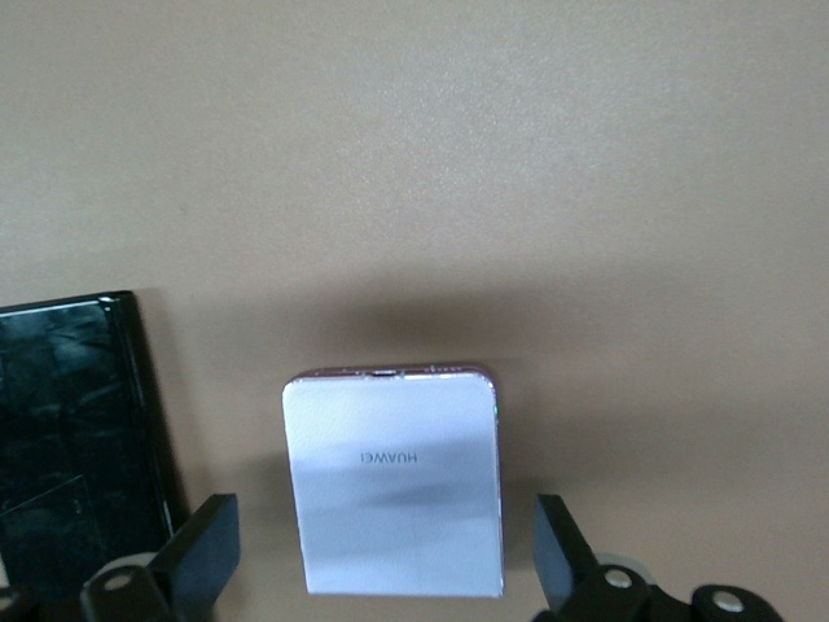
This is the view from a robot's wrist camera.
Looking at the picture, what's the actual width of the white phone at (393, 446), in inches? 2.8 in
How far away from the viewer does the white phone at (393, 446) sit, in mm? 173 mm
